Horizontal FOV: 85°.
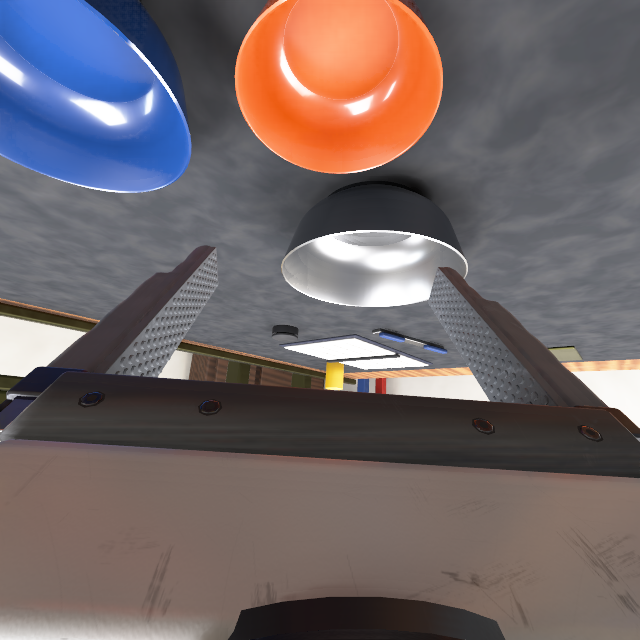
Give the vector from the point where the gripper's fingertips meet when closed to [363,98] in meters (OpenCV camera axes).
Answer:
(0.026, -0.126, 0.031)

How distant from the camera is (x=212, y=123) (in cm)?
27.7

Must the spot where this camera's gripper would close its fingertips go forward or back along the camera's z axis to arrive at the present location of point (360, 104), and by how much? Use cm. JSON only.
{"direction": "forward", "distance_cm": 3.4}

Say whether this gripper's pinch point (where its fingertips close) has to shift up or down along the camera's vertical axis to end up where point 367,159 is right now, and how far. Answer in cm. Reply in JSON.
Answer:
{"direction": "up", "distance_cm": 8.7}

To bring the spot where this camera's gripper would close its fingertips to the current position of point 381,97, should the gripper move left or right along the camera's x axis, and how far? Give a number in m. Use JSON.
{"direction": "right", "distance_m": 0.038}

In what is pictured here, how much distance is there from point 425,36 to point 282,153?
0.345ft

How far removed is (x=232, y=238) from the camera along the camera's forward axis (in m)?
0.46

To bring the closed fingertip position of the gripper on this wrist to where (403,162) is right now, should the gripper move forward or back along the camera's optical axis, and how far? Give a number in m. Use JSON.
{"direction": "forward", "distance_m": 0.098}

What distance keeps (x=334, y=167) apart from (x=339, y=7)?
0.09 m

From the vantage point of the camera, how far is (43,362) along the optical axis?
7.050 ft

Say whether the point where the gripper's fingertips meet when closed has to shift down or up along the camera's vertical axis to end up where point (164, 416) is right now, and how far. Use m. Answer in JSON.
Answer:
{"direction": "down", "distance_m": 0.046}

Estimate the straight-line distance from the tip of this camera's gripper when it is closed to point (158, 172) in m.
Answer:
0.16

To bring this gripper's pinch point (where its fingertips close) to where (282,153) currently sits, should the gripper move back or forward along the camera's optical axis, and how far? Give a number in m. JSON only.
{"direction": "forward", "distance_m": 0.031}

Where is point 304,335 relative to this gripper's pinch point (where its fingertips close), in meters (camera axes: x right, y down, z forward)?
(-0.047, 0.070, 0.755)

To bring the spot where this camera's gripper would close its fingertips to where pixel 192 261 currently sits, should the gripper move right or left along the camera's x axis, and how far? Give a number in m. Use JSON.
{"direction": "left", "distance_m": 0.068}

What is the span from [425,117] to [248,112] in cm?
10.6

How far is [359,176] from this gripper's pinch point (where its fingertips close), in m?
0.17

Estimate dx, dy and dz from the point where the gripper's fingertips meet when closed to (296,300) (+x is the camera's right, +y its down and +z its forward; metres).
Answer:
(-0.050, -0.012, 0.474)

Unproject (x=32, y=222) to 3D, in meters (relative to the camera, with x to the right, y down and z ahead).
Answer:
(-0.375, -0.127, 0.449)

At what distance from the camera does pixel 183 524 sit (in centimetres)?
5.0
